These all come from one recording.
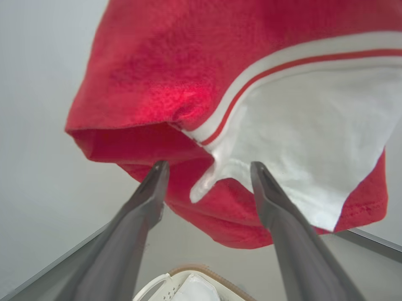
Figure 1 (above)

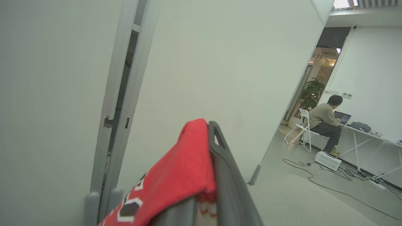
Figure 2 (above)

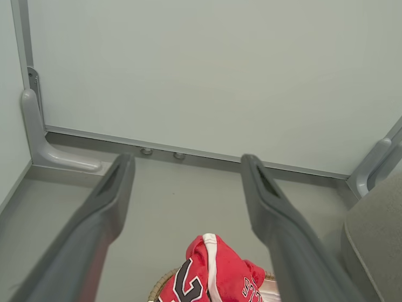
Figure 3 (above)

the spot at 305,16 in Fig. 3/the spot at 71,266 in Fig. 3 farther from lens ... the spot at 305,16 in Fig. 3
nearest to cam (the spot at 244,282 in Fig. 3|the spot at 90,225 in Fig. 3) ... the spot at 90,225 in Fig. 3
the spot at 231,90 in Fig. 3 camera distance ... 65.0 centimeters
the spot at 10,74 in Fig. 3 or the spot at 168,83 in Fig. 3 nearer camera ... the spot at 10,74 in Fig. 3
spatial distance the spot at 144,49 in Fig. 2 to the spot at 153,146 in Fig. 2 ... 32.5 centimeters
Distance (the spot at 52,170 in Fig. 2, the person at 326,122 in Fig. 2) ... 345.8 centimeters
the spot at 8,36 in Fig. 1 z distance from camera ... 33.9 centimeters
